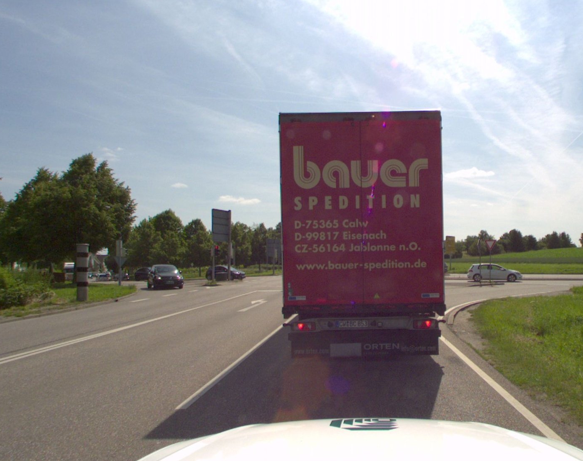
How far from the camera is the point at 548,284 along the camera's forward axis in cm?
2595

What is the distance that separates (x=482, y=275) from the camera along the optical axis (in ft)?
99.0

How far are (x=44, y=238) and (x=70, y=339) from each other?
2426cm

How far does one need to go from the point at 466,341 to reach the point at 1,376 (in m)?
7.59

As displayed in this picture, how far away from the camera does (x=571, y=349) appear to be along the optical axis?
6.92 meters

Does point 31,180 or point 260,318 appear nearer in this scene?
point 260,318

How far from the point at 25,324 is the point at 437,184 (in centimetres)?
1168

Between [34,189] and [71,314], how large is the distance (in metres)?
22.4

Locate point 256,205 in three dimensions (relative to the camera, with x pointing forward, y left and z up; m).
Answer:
(6.52, 0.48, 0.37)

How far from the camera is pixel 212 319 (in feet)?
39.4

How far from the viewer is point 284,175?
6.60 m

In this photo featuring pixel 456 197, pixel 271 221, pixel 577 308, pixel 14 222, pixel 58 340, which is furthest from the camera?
pixel 14 222

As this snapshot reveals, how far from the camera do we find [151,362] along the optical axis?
266 inches

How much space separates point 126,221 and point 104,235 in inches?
113

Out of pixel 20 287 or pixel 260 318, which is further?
pixel 20 287

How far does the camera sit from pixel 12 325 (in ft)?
40.1

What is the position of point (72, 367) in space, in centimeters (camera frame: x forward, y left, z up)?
(680, 331, -212)

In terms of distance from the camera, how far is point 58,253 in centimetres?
3538

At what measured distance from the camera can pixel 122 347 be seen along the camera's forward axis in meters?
8.25

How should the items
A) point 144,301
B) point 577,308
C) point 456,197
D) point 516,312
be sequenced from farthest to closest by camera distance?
point 144,301 → point 516,312 → point 577,308 → point 456,197

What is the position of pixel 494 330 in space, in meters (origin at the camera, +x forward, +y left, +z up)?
(8.15, -4.48, -2.16)

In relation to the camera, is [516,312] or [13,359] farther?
[516,312]

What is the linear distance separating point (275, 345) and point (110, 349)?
3033 mm
